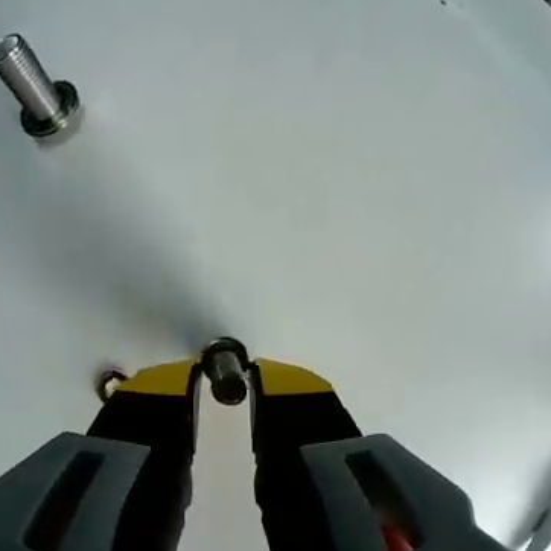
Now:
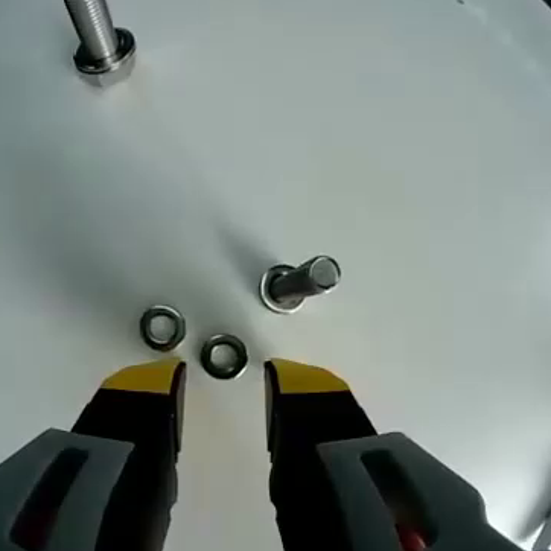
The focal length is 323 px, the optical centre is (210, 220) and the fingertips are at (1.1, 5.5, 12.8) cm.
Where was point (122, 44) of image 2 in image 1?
[64, 101]
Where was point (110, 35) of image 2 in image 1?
[51, 96]
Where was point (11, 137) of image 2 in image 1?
out of view
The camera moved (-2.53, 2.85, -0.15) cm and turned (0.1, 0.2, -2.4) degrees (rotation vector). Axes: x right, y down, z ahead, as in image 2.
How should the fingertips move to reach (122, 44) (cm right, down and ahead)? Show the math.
Match in image 1: (64, 101)
Lens distortion: too large to triangulate
Depth ~ 14.8 cm
Right of the camera ~ -4.6 cm
Down from the camera ~ -9.3 cm
From the fingertips = (right, down, depth) - fingertips = (-4.6, -9.3, 14.8) - (1.1, 5.5, 12.8) = (-5.7, -14.8, 2.0) cm
Between the fingers? no
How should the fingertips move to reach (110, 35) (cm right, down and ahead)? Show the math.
Match in image 1: (51, 96)
Lens distortion: too large to triangulate
Depth ~ 13.6 cm
Right of the camera ~ -5.0 cm
Down from the camera ~ -9.2 cm
From the fingertips = (right, down, depth) - fingertips = (-5.0, -9.2, 13.6) - (1.1, 5.5, 12.8) = (-6.1, -14.7, 0.8) cm
Between the fingers? no
